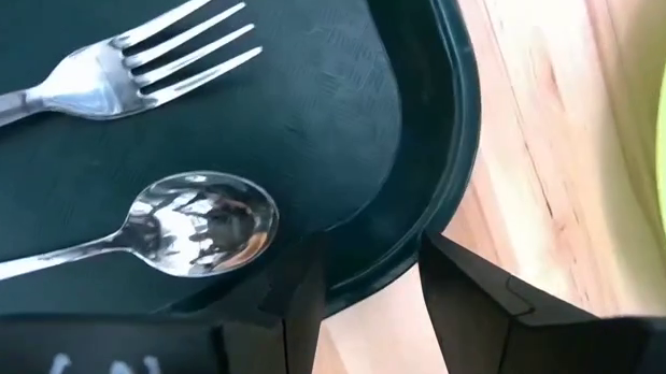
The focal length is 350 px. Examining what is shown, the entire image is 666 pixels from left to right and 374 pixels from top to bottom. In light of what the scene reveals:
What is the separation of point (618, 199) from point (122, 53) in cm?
21.7

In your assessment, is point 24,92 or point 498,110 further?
point 498,110

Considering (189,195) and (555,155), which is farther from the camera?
(555,155)

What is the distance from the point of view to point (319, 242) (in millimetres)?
95

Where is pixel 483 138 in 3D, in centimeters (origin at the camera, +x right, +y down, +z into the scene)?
(6.4, -2.1, 14.7)

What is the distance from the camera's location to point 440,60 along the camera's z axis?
11.8cm

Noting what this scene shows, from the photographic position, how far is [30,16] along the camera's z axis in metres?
0.111

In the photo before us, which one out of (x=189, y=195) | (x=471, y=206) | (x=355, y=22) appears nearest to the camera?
(x=189, y=195)

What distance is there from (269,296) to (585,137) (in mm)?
163

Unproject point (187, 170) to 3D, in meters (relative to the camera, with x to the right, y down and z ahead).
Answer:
(-0.050, -0.006, 0.121)

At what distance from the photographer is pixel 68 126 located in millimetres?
114

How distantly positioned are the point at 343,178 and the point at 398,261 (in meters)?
0.036

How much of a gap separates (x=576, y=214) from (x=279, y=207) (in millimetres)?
137

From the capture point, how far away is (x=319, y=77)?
126 millimetres

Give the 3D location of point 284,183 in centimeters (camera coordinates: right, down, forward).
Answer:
(-1.7, -0.1, 12.7)

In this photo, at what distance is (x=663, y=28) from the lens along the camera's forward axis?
159 mm

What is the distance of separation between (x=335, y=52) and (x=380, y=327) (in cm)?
11.1

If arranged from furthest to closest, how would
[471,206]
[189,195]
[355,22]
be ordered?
[471,206]
[355,22]
[189,195]

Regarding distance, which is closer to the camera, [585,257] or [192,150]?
[192,150]

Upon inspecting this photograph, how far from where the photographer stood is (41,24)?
0.112m

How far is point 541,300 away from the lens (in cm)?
6.2

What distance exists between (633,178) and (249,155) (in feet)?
0.587

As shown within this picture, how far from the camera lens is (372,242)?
12.3 cm
